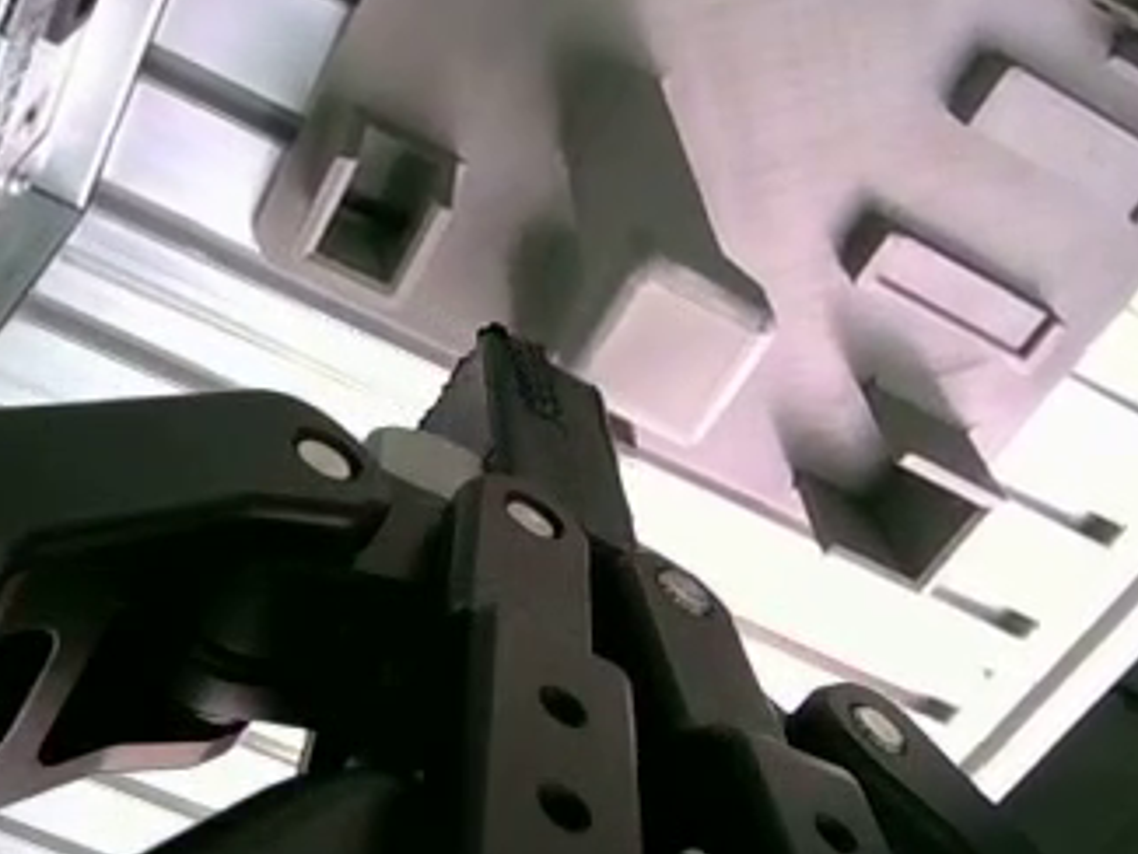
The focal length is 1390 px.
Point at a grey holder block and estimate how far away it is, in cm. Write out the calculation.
Pixel: (901, 526)
Opposite edges: (843, 554), (950, 425)
Apparent size = √((950 - 843)² + (554 - 425)²) = 168 px
Actual size ≈ 4.6 cm
Distance from the camera = focal length · actual size / apparent size = 1390 · 4.6 / 168 = 38.1 cm
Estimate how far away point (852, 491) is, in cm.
40.7
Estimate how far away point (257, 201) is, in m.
0.373
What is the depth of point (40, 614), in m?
0.098
